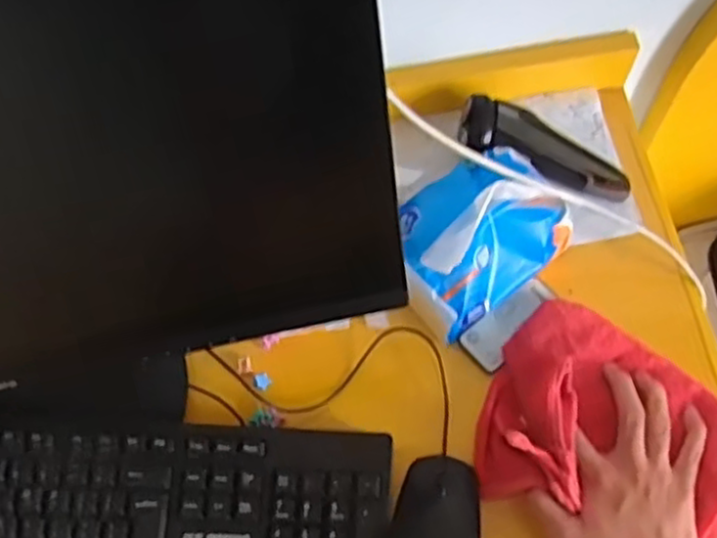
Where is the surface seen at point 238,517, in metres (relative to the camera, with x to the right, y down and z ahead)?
(-0.081, 0.173, 0.495)

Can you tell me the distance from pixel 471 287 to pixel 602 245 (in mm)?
168

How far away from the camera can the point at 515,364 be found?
1.766ft

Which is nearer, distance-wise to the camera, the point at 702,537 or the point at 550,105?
the point at 702,537

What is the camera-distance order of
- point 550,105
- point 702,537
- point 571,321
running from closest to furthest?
point 702,537
point 571,321
point 550,105

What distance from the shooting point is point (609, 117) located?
0.655 m

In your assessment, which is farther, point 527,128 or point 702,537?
point 527,128

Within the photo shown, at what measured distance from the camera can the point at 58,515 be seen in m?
0.503

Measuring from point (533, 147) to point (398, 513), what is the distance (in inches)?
12.24

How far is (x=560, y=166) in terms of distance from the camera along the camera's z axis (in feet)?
1.969

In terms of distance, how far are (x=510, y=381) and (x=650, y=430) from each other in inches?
4.17

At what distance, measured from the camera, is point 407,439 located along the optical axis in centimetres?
52.6

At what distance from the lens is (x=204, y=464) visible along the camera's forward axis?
0.506 m

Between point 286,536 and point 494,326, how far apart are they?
220 mm

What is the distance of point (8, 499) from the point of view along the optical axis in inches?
20.01

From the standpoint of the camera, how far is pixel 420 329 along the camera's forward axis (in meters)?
0.559

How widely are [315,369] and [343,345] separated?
2.9cm

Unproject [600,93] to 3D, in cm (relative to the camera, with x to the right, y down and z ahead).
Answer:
(22.3, -15.8, 65.4)

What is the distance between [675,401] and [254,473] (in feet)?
1.027

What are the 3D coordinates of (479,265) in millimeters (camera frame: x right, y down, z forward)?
(91, -1, 525)

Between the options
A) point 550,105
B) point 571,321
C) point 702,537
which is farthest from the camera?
point 550,105

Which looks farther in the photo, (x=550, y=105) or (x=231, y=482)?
(x=550, y=105)

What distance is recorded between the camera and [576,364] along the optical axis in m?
0.534
